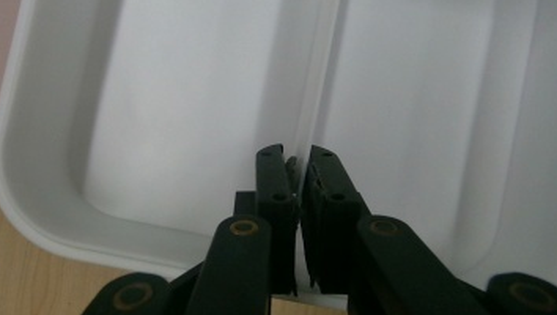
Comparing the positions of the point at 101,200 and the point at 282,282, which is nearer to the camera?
the point at 282,282

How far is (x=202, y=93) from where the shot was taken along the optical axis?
0.17 meters

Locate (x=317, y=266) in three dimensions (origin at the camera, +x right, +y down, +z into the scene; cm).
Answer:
(0.9, 2.6, 8.2)

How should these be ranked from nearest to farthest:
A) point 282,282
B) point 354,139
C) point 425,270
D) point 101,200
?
point 425,270
point 282,282
point 101,200
point 354,139

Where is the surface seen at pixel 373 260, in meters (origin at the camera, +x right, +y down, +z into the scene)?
(0.017, 0.019, 0.064)

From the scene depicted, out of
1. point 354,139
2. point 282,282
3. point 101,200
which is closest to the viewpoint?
point 282,282

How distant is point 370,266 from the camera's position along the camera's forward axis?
65 millimetres

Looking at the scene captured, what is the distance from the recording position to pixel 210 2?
18.2 centimetres

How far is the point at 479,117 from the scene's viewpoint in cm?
19.3

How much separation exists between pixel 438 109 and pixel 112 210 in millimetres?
179

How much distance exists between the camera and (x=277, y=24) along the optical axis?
183mm

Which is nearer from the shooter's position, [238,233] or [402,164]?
[238,233]

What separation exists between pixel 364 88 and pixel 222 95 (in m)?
0.08

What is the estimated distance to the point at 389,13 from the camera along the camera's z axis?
19.1 centimetres

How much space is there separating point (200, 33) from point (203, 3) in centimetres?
1.7

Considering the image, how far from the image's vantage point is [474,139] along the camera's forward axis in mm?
191

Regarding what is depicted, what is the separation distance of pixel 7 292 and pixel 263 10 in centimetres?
26.6

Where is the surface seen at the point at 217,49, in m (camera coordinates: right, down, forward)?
(-0.032, -0.057, 0.179)

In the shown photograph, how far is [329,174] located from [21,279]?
0.26 meters

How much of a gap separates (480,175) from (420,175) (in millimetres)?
32

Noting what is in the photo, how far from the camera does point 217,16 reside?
181 millimetres

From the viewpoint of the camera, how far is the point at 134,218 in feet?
0.54

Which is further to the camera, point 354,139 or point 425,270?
point 354,139
